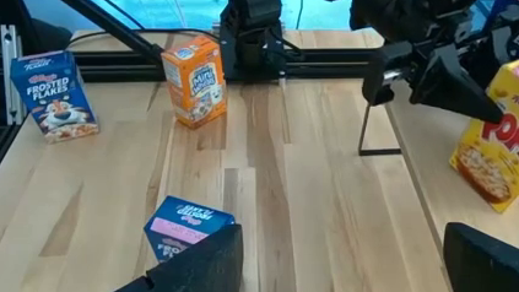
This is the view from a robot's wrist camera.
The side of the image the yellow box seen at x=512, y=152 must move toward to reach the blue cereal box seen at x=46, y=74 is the left.
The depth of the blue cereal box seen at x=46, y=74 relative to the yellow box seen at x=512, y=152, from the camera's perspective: farther.
